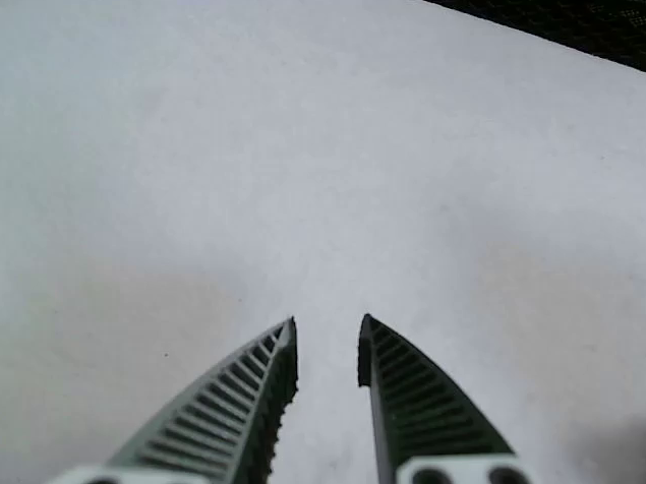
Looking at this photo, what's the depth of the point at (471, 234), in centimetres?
Maybe 24.4 cm.
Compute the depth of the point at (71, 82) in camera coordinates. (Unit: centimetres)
I'd estimate 26.4 cm.
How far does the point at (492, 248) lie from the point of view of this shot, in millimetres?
Maybe 241 mm.
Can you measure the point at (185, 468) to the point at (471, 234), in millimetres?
It comes to 200 mm.
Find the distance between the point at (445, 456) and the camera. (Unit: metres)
Depth: 0.079 m.
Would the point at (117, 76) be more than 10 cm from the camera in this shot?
yes
